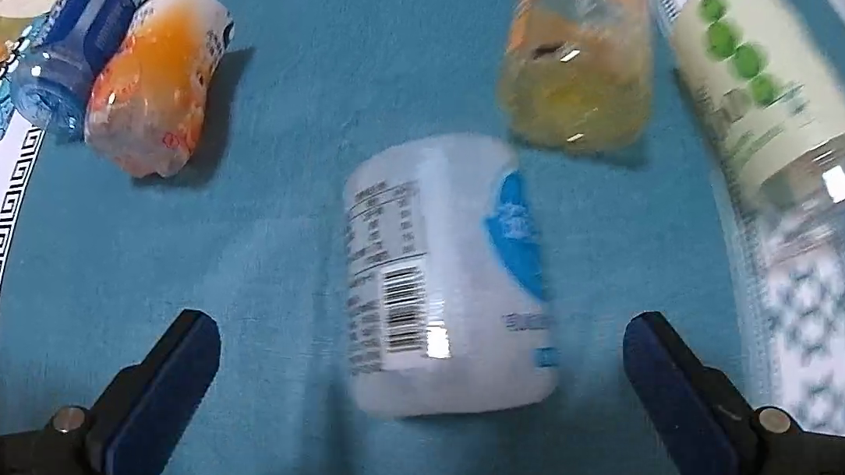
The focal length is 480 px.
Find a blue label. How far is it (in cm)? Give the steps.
Pixel: (516, 237)
Opposite edges: (499, 187), (526, 290)
Size in pixels = √((526 − 499)² + (290 − 187)²) = 106 px
Real size ≈ 3.2 cm
Depth = focal length × real size ÷ size in pixels = 480 × 3.2 ÷ 106 = 14.5 cm
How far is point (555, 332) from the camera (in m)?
0.161
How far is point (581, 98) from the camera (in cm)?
15.9
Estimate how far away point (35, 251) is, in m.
0.212
